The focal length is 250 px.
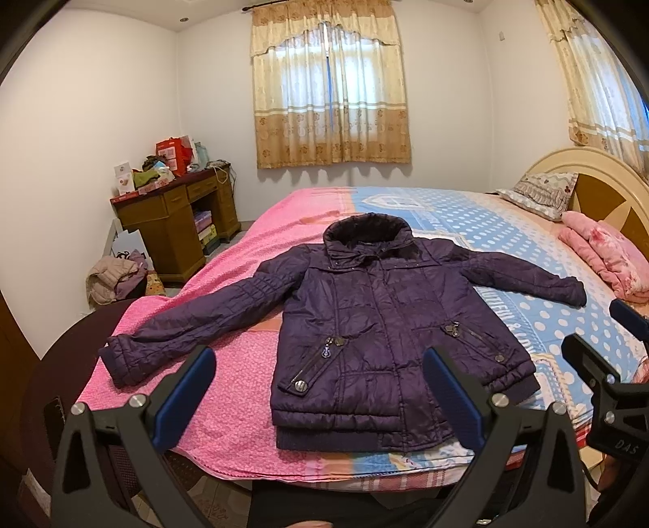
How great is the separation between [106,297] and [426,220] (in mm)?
1754

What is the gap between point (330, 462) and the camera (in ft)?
0.79

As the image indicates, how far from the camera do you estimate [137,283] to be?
1.25 m

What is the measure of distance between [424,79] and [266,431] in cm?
251.2

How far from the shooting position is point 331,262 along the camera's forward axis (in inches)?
22.05

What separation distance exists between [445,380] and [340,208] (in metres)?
1.01

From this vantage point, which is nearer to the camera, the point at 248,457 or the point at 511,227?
the point at 248,457

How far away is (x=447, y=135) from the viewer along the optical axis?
174.3 cm

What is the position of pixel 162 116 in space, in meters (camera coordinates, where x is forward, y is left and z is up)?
(1.626, 1.435, 1.495)

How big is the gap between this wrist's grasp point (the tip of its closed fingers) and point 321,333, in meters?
0.26

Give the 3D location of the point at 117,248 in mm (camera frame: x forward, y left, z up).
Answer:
(1353, 1422, 203)

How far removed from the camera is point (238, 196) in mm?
2313

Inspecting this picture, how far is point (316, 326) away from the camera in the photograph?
397mm

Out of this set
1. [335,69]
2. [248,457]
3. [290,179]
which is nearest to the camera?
[248,457]

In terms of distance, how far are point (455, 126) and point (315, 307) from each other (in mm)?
2262

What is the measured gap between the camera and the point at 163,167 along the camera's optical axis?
5.016 ft

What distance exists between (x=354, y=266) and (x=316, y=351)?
0.863 feet

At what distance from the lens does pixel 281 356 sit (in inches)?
13.56

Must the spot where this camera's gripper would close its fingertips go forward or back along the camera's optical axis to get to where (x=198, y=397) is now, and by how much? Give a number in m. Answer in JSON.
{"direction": "back", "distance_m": 0.046}

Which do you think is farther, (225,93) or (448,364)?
(225,93)

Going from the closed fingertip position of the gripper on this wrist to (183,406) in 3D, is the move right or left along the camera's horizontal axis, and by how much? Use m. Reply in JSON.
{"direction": "left", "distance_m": 0.049}

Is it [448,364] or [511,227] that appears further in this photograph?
[511,227]

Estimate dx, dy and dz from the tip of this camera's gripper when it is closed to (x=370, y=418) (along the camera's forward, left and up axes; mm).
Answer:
(126, -64, -133)

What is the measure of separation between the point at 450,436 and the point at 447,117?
2.38 m

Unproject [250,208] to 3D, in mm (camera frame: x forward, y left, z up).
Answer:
(2368, 662, 681)

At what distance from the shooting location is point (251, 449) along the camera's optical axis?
9.96 inches

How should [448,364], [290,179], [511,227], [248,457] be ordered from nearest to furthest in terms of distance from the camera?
[448,364], [248,457], [511,227], [290,179]
